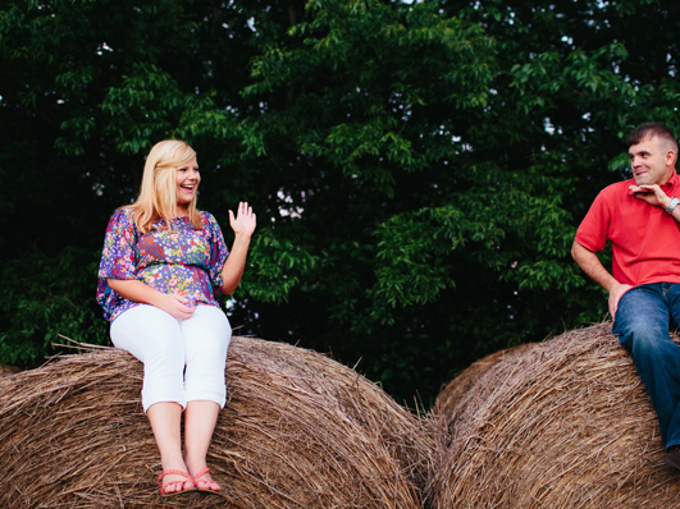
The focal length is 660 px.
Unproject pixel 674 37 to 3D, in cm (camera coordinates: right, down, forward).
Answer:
(392, -255, 761)

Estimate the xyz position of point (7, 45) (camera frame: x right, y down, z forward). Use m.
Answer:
(-3.27, -2.06, 6.47)

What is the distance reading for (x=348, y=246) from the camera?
7636mm

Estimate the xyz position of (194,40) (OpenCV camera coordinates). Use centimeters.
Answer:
(-169, -248, 759)

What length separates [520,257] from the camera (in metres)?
6.87

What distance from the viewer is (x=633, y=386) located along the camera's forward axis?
3.18 m

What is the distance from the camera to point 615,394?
319 cm

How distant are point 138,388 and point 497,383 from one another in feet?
6.26

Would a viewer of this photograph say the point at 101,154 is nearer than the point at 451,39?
No

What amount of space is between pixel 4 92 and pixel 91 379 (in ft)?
18.2

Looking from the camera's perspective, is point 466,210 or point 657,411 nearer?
point 657,411

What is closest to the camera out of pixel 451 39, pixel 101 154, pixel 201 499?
pixel 201 499

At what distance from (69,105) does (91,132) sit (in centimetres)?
53

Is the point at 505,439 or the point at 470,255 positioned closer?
the point at 505,439

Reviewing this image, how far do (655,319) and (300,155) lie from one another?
224 inches

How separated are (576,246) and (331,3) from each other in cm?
388

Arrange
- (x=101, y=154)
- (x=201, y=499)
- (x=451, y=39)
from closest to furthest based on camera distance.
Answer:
(x=201, y=499) → (x=451, y=39) → (x=101, y=154)

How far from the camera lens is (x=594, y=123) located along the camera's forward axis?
24.5ft

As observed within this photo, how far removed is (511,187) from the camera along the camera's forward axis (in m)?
6.86

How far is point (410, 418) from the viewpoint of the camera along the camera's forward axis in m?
4.00

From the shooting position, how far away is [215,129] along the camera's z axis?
20.8 feet

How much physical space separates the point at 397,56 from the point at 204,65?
2.72 m

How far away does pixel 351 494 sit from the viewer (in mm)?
3069
